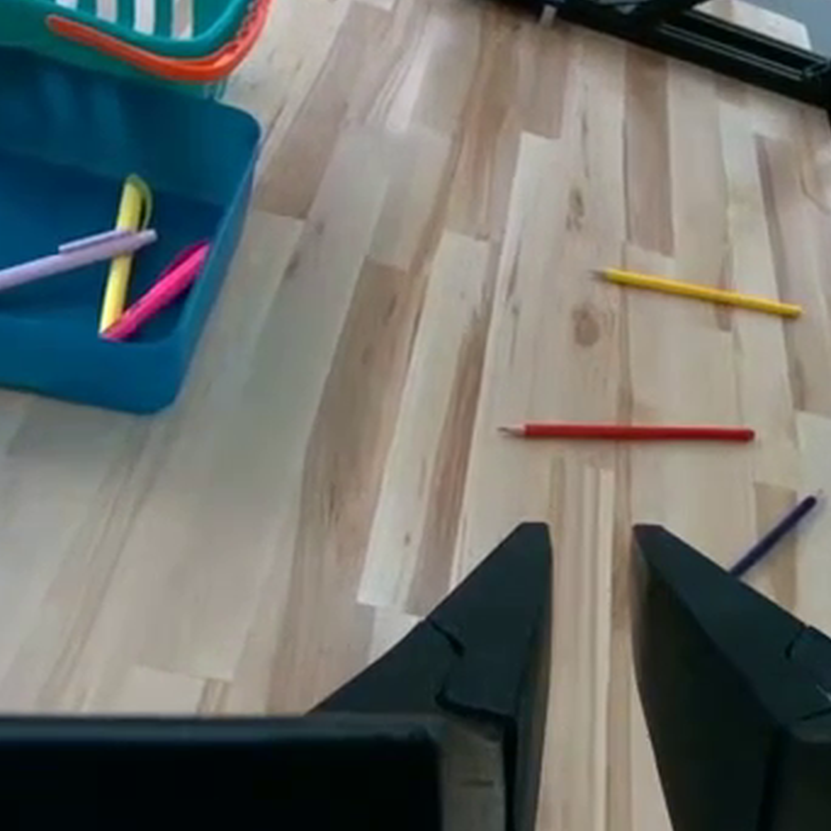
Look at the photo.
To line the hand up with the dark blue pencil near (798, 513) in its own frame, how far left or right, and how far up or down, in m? It's 0.159m to the right and 0.167m down in the gripper's frame.
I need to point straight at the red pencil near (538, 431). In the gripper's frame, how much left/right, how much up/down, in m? The alignment correction needed for the red pencil near (538, 431) in the gripper frame is 0.007m to the left and 0.109m down.
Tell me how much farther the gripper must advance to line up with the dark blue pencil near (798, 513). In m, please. Around 0.354m to go.
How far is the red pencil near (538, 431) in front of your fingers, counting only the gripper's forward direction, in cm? 34.7cm in the pointing direction.
